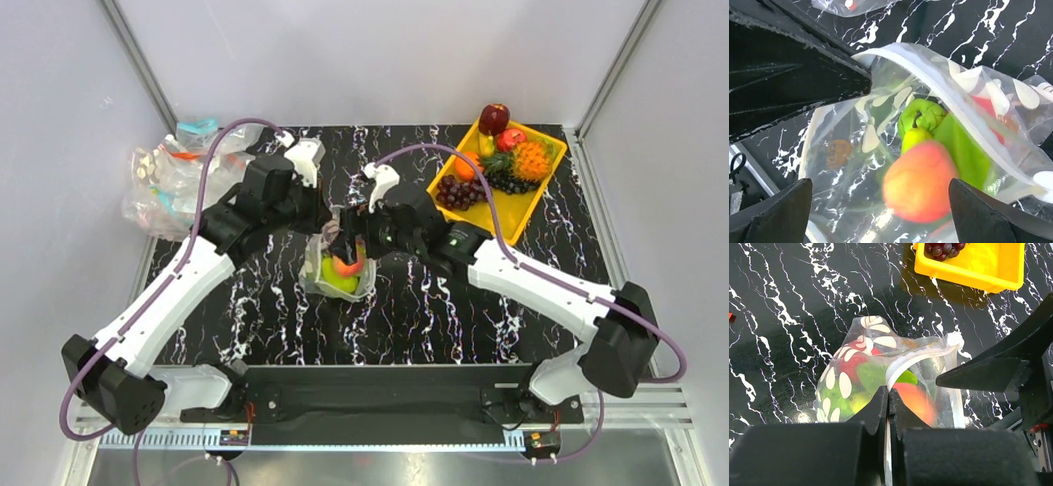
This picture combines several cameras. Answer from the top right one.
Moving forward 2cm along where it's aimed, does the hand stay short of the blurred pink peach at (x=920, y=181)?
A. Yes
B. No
A
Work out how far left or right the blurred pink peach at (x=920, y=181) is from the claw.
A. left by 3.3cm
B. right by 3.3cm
B
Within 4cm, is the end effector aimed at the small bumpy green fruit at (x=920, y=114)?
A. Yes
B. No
B
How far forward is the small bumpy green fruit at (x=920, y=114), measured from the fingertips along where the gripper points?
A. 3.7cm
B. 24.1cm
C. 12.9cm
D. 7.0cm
C
